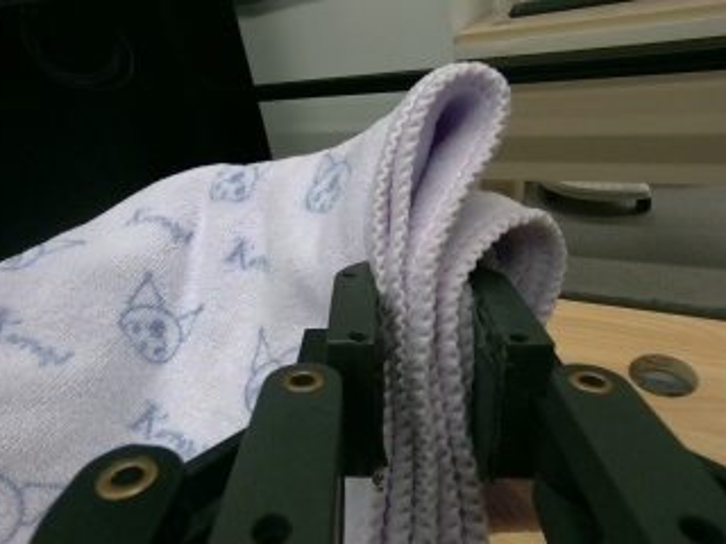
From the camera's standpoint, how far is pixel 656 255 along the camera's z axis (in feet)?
4.975

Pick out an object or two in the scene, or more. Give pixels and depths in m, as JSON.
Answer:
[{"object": "towel", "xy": [439, 282], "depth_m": 0.093}]

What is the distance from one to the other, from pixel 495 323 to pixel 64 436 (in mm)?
90

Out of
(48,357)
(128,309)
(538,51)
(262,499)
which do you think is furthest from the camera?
(538,51)

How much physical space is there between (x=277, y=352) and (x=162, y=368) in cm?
3.0

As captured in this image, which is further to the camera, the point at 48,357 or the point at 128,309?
the point at 128,309

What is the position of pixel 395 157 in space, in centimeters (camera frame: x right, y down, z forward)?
(0.6, -2.2, 9.4)

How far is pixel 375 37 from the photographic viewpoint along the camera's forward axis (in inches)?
51.33

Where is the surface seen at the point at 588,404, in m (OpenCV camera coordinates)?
(0.030, 0.018, 0.065)

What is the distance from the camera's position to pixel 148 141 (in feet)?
4.495

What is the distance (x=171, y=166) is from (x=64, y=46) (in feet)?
1.237

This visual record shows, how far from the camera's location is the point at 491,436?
7.9cm

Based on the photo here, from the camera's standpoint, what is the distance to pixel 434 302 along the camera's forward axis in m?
0.091

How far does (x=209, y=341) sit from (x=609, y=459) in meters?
0.107

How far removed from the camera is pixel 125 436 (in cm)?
11.0

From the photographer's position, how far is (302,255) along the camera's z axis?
14.2 cm

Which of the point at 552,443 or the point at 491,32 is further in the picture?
the point at 491,32

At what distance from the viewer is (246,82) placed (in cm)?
134.2
